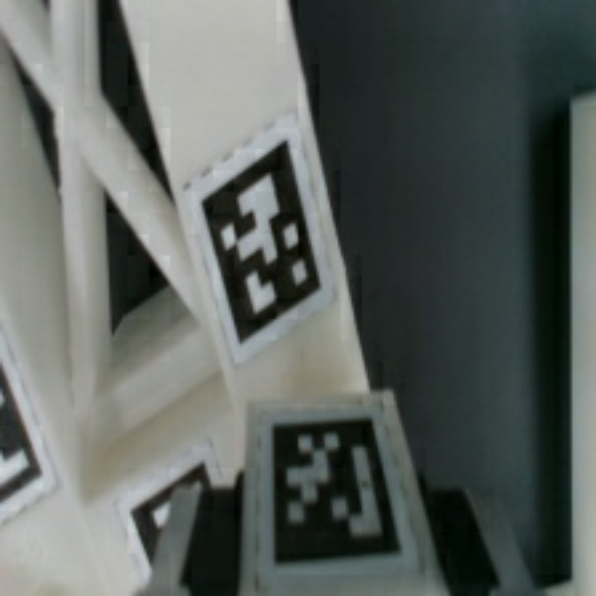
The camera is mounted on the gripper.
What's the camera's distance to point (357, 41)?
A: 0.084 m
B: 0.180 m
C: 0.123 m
B: 0.180 m
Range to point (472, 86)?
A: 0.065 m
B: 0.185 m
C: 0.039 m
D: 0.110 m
B: 0.185 m
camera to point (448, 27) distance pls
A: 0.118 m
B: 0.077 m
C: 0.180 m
C: 0.180 m
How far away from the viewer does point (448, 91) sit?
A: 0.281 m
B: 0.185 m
B: 0.185 m
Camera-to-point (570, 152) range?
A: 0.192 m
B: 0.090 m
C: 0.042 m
A: 0.192 m
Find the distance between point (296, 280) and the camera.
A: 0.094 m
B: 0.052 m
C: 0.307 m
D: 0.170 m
A: 0.094 m
